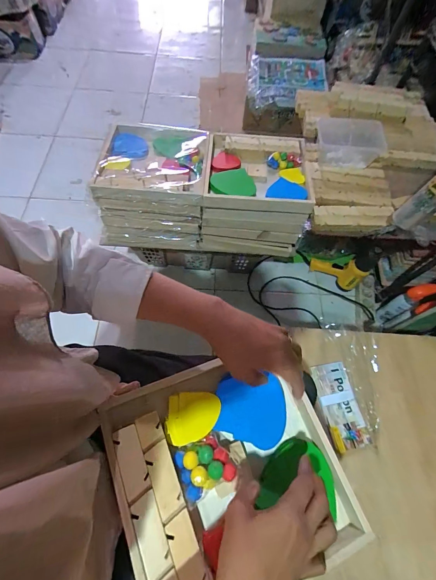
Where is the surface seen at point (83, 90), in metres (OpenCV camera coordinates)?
(-0.734, -1.090, 1.549)

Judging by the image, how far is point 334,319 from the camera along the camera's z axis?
3.371ft

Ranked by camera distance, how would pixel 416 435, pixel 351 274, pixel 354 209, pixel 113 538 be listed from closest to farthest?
pixel 113 538 < pixel 416 435 < pixel 354 209 < pixel 351 274

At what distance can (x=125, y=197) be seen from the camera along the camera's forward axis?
69.3 centimetres

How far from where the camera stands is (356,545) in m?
0.338

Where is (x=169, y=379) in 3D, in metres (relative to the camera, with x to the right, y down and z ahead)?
(-0.067, 0.122, 0.388)

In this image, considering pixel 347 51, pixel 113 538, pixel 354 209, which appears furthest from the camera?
pixel 347 51

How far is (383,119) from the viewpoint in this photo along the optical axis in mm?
867

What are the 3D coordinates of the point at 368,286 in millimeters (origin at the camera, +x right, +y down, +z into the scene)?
(575, -13, 1082)

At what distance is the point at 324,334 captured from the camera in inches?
26.38

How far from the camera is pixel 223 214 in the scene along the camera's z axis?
2.407 ft

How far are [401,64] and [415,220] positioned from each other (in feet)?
3.282

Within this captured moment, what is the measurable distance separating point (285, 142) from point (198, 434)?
30.82 inches

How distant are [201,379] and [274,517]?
0.629 feet

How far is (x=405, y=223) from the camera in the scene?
639 mm

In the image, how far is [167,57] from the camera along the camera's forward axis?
6.096ft

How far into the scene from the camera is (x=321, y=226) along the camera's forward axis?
71.2 cm

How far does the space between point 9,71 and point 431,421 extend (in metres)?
2.436

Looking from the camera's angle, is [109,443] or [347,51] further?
[347,51]

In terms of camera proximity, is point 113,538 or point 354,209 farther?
point 354,209

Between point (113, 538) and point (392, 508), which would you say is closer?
point (113, 538)

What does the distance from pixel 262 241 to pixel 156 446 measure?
2.022 ft

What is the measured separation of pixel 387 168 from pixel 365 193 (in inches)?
6.75
